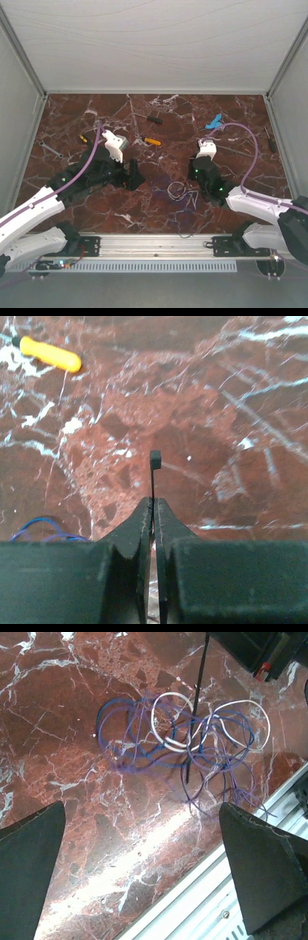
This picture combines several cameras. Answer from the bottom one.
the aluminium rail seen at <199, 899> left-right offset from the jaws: 7.9 cm right
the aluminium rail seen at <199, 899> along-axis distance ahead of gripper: 2.0 cm
